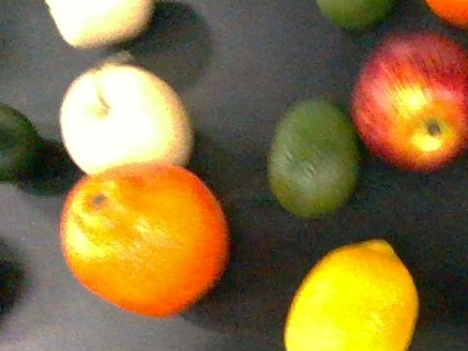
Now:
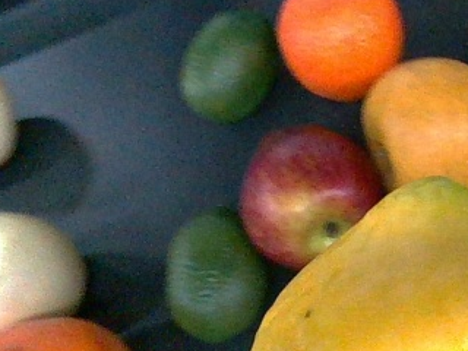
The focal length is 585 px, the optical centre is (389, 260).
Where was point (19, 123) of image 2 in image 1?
[156, 3]
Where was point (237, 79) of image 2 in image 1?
out of view
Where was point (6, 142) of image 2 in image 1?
[143, 17]
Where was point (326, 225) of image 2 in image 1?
[430, 125]
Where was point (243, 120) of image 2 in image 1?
[363, 29]
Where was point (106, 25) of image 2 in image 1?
out of view
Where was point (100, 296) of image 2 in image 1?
[202, 163]
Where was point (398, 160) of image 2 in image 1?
out of view
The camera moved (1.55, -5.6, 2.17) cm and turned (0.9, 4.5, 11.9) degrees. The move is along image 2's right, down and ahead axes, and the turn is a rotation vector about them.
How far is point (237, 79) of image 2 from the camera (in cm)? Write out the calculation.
In image 1: out of view, so can't triangulate
Depth ≈ 38.0 cm
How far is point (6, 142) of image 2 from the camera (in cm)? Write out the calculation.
In image 1: (143, 17)
Lens distortion: too large to triangulate
Depth ≈ 43.8 cm
